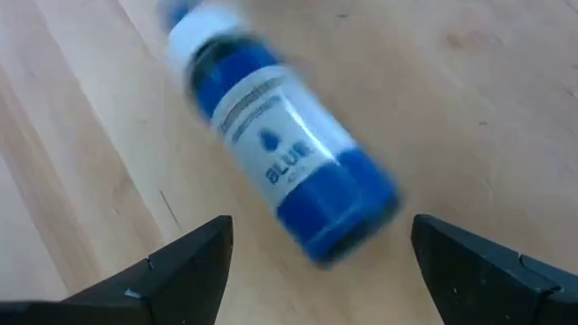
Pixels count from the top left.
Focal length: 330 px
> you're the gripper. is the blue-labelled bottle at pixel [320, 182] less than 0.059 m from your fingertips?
yes
